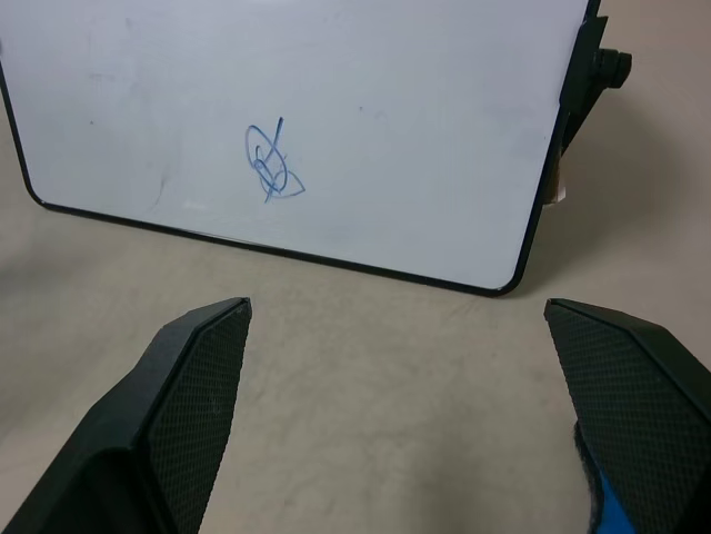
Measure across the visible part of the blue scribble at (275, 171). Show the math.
Real size ~ 3.3 cm
Opposite edges: (263, 133), (283, 197)
Size in the image = sqrt((283 - 263)**2 + (197 - 133)**2) = 67 px
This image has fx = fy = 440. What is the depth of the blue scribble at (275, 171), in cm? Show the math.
Depth = focal length * real size / size in the image = 440 * 3.3 / 67 = 21.7 cm
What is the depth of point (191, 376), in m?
0.069
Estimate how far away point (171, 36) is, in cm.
20.6
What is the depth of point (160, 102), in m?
0.219
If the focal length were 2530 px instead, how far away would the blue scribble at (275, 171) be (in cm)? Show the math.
Depth = focal length * real size / size in the image = 2530 * 3.3 / 67 = 124.6 cm
